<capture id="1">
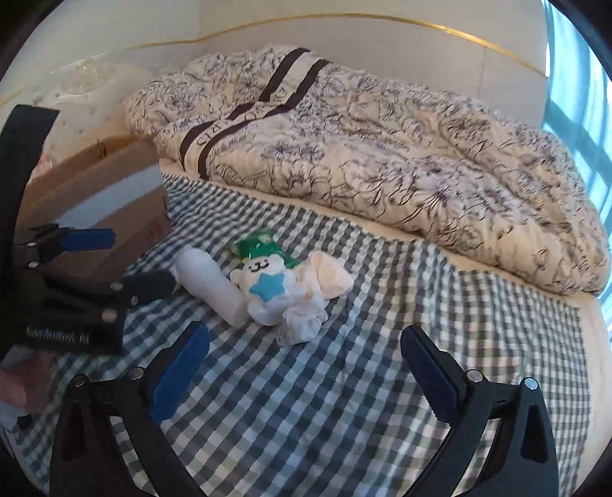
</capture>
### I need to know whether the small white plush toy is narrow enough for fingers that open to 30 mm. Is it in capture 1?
no

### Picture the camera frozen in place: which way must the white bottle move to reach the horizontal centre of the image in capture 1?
right

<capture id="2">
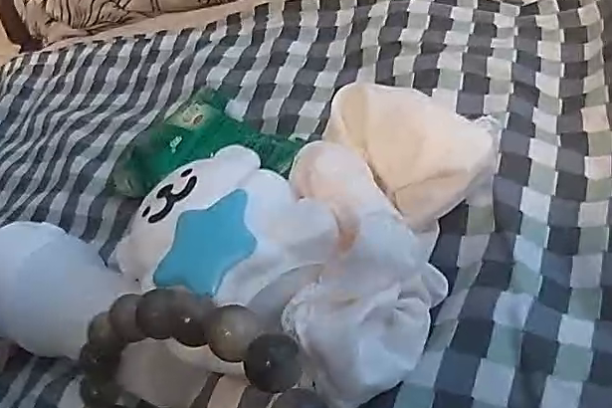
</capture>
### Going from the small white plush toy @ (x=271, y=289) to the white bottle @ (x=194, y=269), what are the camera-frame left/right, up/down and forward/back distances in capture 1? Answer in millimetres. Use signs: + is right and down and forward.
(-80, -12, +29)

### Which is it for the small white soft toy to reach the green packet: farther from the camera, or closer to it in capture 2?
farther

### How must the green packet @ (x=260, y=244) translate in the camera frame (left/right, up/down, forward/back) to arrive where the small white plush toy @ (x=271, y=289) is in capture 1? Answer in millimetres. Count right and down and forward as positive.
(+21, +39, -67)

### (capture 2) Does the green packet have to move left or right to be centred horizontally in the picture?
right

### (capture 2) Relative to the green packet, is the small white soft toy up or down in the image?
down

